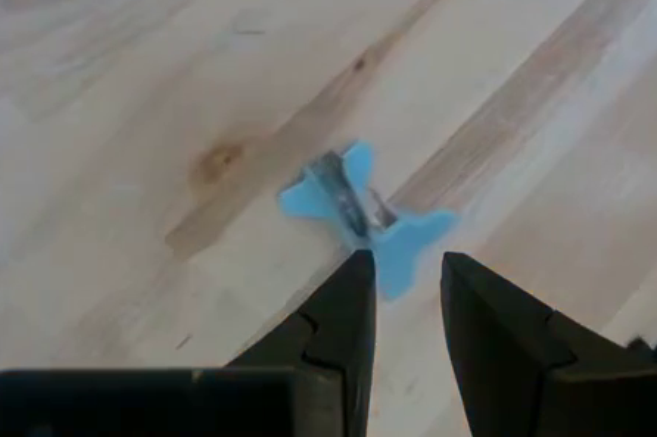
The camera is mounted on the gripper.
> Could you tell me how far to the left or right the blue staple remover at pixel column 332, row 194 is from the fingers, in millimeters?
left by 20 millimeters
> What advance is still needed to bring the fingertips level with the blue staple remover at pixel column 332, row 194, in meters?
0.062 meters
